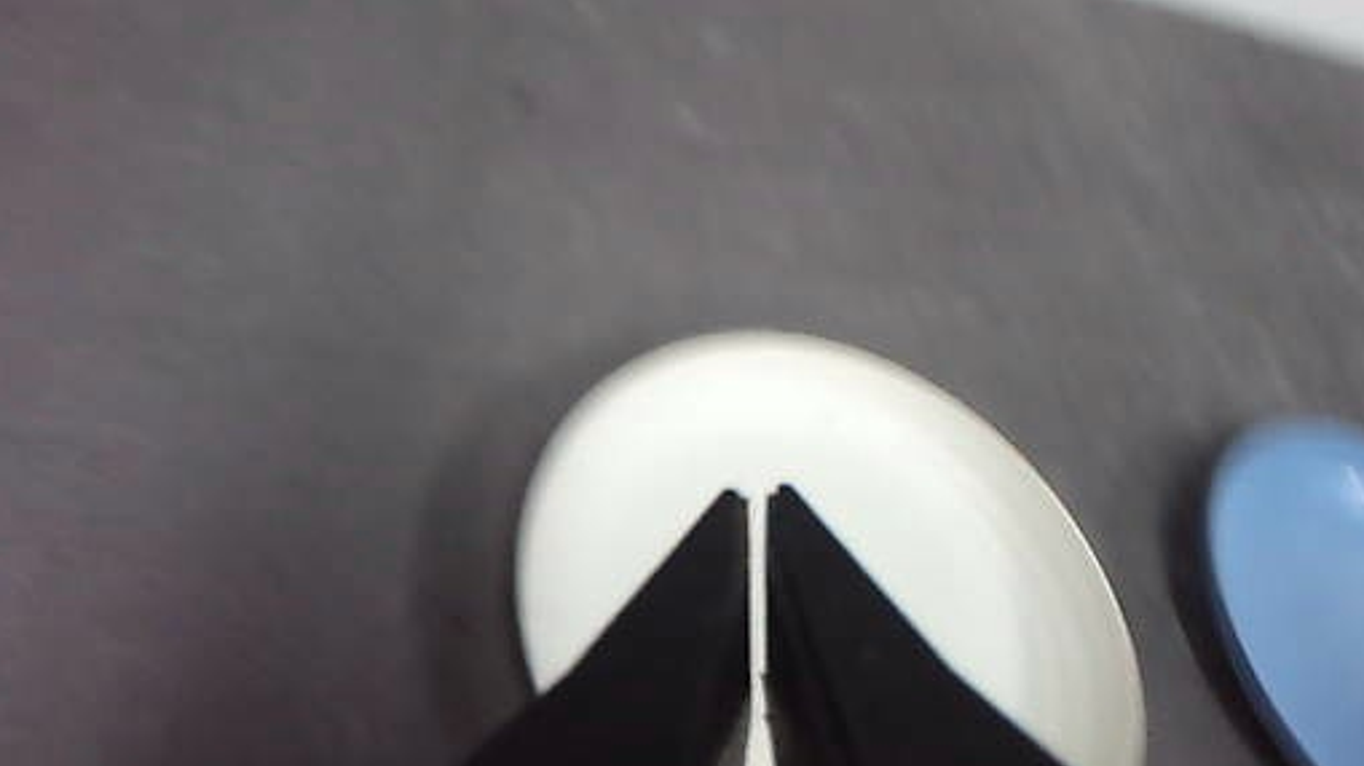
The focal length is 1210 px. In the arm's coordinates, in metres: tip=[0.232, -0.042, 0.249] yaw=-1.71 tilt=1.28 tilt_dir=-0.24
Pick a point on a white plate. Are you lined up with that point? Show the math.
White plate: at (920, 486)
Where the gripper would land, going straight down: below the image
Offset right in the image ≈ 0.137 m
Offset up in the image ≈ 0.214 m
Image right, in the arm's axes = (cos(yaw), sin(yaw)) = (cos(-1.71), sin(-1.71)) = (-0.139, -0.990)
Image up, in the arm's axes = (-sin(yaw), cos(yaw)) = (0.990, -0.139)
Move = offset right * image right + offset up * image up = 0.137 * (-0.139, -0.990) + 0.214 * (0.990, -0.139) = (0.193, -0.165) m
Target = tip + move = (0.232, -0.042) + (0.193, -0.165) = (0.425, -0.207) m
Distance to move = sqrt(0.193^2 + (-0.165)^2) = 0.254 m
Lined up (within 0.02 m)? 0.254 >= 0.02, so no
